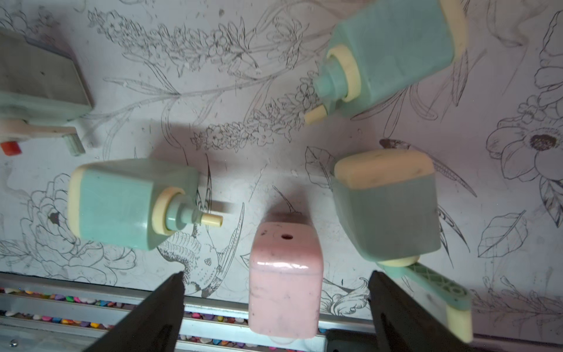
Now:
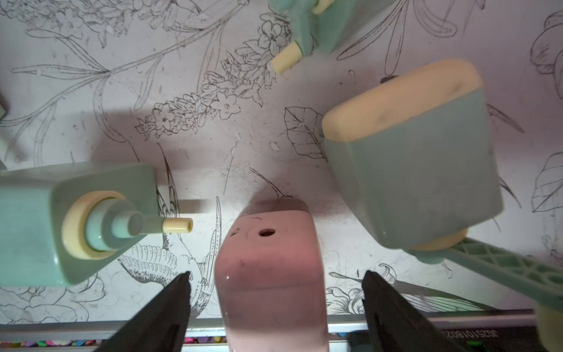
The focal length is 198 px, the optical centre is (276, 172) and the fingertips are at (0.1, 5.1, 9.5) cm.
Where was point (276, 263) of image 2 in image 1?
[295, 258]
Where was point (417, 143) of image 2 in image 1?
[393, 198]
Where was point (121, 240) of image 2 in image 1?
[183, 224]
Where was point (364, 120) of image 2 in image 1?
[364, 178]
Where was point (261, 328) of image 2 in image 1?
[276, 300]
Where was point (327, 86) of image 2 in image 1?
[341, 137]
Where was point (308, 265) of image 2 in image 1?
[315, 263]
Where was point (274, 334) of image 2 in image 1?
[285, 307]
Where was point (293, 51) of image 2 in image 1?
[321, 112]
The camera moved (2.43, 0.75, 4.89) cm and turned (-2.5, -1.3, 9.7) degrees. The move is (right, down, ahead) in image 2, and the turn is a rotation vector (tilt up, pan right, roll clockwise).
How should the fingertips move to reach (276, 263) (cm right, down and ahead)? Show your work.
In image 1: (295, 258)
Lens distortion: small
Corrected for the turn = (295, 258) rotated by (2.5, 1.3, -9.7) degrees = (312, 244)
Disparity in x = 312 - 276 = 36 px
Pixels from centre = 312 - 276 = 36 px
Depth = (focal length * move right - pixels from centre * move ahead) / disparity = (198 * 2.43 - 36 * 4.89) / 36 = (481.14 - 176.04) / 36 = 305.1 / 36 = 8.5 cm
Right of the camera: about 0.0 cm
Down from the camera: about 3.6 cm
Offset = (right, down, depth) - fingertips = (0.0, 3.6, 8.5) - (0.1, 5.1, 9.5) = (-0.1, -1.5, -1.0) cm
Between the fingers? maybe
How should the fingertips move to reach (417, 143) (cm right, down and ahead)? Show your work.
In image 1: (393, 198)
Lens distortion: small, but non-square pixels can throw off triangulation
Estimated depth: about 7.6 cm
Right of the camera = (x - centre x) * depth / focal length = (417 - 276) * 7.6 / 198 = 5.4 cm
Down from the camera = (y - centre y) * depth / focal length = (143 - 172) * 7.6 / 198 = -1.1 cm
Offset = (right, down, depth) - fingertips = (5.4, -1.1, 7.6) - (0.1, 5.1, 9.5) = (5.3, -6.2, -1.9) cm
Between the fingers? no
